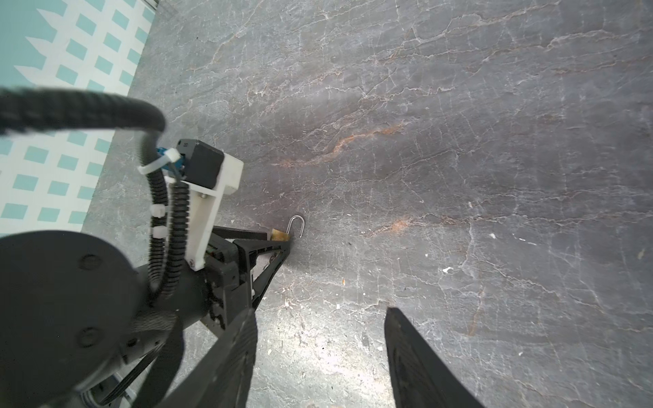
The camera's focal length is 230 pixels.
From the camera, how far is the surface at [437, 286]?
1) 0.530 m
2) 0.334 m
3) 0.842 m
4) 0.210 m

4

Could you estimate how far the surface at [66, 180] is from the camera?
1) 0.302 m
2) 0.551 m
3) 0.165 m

2

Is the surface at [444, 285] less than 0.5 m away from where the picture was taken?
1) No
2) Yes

2

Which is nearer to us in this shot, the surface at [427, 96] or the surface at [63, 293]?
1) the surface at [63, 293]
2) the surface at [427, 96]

1

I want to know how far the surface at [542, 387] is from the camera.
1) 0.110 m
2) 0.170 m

2

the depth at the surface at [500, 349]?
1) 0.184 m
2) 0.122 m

1

